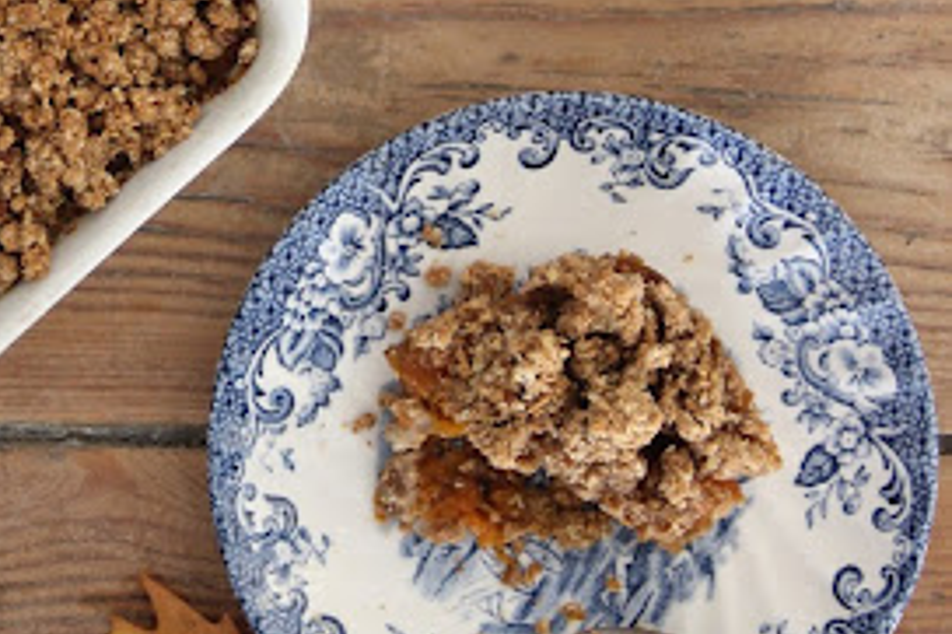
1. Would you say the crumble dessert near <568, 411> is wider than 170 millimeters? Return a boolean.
false
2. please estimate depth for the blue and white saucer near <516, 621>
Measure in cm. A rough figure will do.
61 centimeters
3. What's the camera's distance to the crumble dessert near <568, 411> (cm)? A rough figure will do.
59 centimeters
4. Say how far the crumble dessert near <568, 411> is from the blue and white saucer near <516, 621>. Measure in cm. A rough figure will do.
5 centimeters
